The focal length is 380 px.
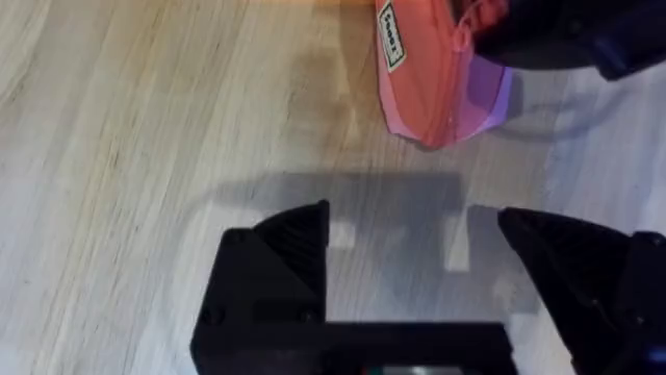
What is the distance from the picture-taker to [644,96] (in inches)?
10.20

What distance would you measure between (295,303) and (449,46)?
135mm

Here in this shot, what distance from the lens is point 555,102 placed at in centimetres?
26.0

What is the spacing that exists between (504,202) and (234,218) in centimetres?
18.2

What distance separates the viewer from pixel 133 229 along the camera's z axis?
25.9cm

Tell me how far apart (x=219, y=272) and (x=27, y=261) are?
8.00 inches

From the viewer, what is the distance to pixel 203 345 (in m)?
0.118

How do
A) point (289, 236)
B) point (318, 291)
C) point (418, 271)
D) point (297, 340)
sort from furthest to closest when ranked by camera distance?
point (418, 271) > point (289, 236) > point (318, 291) > point (297, 340)

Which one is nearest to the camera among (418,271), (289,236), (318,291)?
(318,291)

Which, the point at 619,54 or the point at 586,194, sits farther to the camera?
the point at 586,194

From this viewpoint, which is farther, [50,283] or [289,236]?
[50,283]

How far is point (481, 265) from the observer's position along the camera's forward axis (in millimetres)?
252

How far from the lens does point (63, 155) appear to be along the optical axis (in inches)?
10.40

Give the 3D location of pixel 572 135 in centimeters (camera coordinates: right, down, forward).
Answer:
(16.5, -3.8, 25.8)

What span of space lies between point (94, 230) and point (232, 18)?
176 mm

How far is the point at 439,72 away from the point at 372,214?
4.07 inches

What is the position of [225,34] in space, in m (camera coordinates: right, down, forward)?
(-0.074, -0.111, 0.269)

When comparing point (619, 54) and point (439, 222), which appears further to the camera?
point (439, 222)

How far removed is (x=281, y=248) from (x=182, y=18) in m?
0.205

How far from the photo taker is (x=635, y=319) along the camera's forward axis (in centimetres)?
13.1

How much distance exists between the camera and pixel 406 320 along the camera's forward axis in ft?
0.821

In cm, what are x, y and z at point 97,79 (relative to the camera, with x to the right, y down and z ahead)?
(-16.5, -7.9, 26.8)

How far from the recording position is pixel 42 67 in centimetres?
27.0
